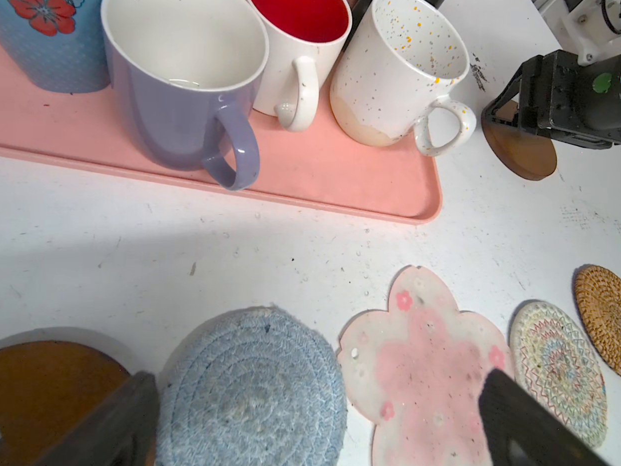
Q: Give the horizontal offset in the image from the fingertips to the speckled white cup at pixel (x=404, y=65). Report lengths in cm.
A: 6.4cm to the right.
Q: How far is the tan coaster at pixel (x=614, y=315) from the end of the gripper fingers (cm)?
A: 40.6cm.
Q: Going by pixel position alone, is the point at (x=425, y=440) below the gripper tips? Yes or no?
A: Yes.
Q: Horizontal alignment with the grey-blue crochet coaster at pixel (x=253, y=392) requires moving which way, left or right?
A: Left.
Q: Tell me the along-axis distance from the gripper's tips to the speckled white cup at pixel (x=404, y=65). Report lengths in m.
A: 0.184m.
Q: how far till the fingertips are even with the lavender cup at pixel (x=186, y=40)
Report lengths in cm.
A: 19.3cm.
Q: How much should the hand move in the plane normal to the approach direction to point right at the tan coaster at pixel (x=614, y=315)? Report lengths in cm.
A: 31.1cm to the right; 17.5cm down.
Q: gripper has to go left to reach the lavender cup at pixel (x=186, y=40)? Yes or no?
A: Yes.
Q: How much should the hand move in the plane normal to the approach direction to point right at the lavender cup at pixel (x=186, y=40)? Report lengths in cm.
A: 8.7cm to the left; 7.1cm up.
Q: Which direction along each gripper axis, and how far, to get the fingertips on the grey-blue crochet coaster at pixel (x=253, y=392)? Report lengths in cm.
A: 3.5cm to the left; 9.6cm down; 6.5cm forward.
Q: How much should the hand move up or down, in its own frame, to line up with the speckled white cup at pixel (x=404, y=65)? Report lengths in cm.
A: 5.6cm up.
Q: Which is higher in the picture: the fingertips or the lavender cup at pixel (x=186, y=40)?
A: The lavender cup at pixel (x=186, y=40).
